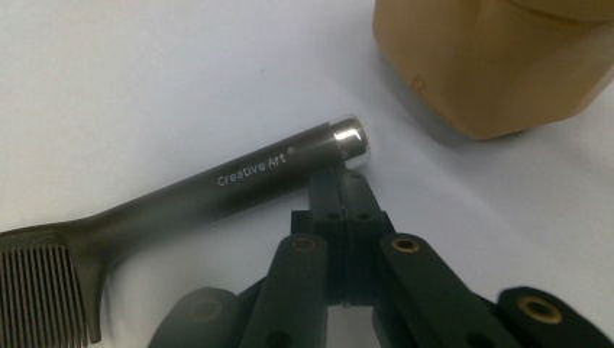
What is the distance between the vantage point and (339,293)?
0.078 metres

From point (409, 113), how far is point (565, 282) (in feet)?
0.253

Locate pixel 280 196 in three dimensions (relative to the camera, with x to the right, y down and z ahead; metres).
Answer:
(-0.010, 0.009, 0.118)

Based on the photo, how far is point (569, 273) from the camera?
4.07 inches

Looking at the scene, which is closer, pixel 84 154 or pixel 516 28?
pixel 516 28

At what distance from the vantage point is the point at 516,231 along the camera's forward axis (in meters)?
0.109

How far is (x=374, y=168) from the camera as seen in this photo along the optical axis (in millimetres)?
121

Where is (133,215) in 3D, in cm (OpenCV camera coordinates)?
(-6.3, 1.5, 11.5)

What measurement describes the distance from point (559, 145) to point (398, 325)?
9.9 centimetres

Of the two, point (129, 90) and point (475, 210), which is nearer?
point (475, 210)

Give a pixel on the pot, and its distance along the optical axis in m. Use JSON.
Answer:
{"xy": [500, 65], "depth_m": 0.079}

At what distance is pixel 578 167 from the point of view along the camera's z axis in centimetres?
11.1

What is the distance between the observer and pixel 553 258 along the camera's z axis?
0.105m

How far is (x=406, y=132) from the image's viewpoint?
122mm

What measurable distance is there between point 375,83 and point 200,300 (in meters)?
0.105

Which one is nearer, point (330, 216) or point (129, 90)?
point (330, 216)

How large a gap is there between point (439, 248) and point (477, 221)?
1.7 cm

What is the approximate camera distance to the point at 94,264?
114 millimetres
